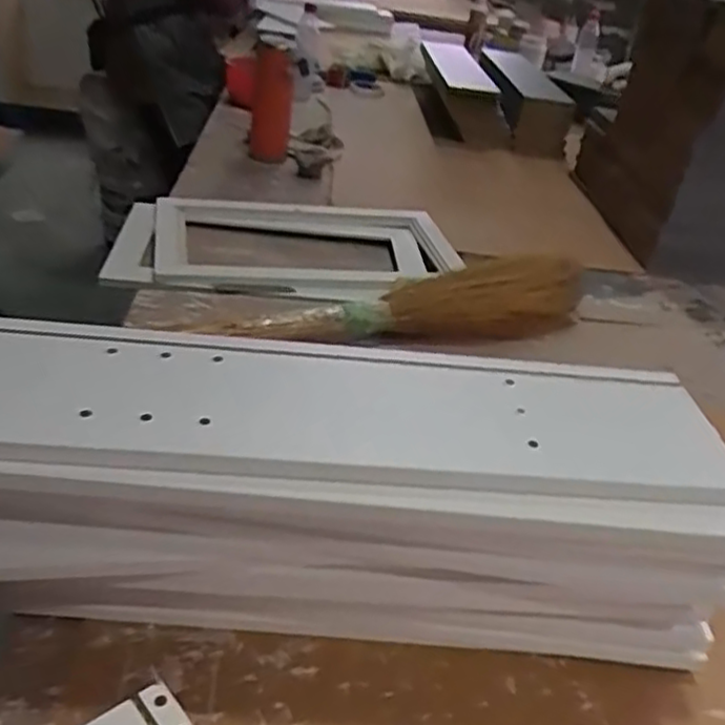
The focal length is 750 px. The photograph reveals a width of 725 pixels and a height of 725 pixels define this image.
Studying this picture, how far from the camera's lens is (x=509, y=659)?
0.535 metres

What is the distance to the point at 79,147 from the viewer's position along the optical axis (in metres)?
2.247

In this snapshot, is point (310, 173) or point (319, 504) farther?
point (310, 173)

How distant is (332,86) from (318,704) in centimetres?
168.3

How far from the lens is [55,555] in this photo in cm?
43.2

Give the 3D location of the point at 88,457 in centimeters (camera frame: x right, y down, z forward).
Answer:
(-14.2, 5.0, 39.2)

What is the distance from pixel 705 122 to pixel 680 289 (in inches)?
9.42

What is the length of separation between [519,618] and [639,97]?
43.22 inches

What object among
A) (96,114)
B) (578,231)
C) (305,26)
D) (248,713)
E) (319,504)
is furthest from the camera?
(96,114)

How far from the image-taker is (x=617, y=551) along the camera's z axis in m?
0.433

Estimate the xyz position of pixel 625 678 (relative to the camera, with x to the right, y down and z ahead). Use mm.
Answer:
(184, 221, 527)

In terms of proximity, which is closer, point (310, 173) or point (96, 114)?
point (310, 173)

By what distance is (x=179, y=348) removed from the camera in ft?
1.565

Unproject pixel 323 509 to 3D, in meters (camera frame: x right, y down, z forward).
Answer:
(-0.021, 0.080, 0.410)

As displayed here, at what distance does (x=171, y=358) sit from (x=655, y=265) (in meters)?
0.940

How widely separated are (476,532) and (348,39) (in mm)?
1900

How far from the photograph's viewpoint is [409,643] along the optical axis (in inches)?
20.80

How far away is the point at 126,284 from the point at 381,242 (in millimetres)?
382

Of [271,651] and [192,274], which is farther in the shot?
[192,274]

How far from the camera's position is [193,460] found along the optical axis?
1.328 ft

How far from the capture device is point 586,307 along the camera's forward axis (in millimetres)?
1010

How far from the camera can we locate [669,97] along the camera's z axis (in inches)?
47.53

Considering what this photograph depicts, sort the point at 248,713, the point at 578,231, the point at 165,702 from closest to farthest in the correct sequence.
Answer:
1. the point at 165,702
2. the point at 248,713
3. the point at 578,231
